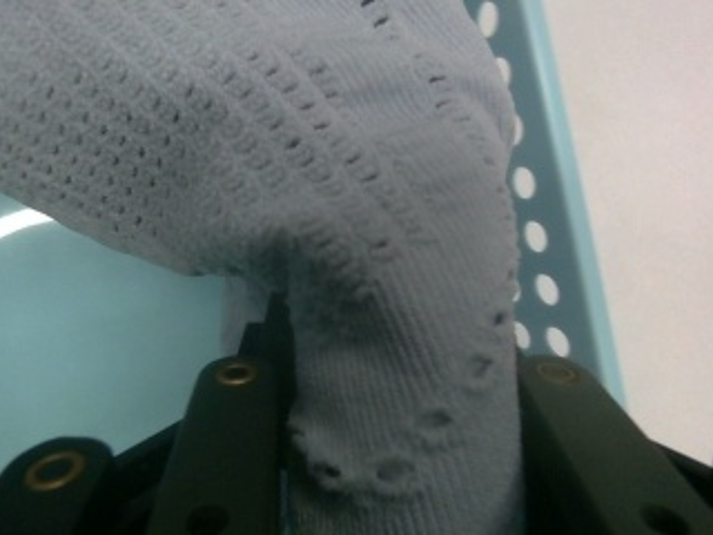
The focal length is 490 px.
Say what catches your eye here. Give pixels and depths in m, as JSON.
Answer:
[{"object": "knit", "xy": [384, 368], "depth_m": 0.069}]

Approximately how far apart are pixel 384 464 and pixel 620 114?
0.732 ft

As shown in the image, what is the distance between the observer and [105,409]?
6.72 inches

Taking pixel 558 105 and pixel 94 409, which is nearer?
pixel 94 409

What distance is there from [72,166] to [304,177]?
0.041m

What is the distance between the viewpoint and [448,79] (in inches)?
3.05

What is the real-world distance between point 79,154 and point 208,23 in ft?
0.099

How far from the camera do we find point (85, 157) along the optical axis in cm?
7.7

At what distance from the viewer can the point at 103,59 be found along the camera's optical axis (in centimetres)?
7.4

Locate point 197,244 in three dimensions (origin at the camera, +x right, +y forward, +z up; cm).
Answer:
(-2.7, 8.1, 0.4)

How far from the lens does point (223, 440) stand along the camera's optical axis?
6.0 centimetres

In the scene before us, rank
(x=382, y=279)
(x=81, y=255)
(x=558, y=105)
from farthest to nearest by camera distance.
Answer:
(x=558, y=105)
(x=81, y=255)
(x=382, y=279)

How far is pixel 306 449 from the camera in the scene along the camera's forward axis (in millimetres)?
69

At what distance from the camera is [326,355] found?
0.072 metres

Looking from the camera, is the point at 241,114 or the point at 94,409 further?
the point at 94,409

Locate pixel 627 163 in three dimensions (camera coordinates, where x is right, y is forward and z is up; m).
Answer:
(0.124, 0.232, 0.048)

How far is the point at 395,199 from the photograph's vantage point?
0.229ft

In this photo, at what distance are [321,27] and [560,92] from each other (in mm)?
176
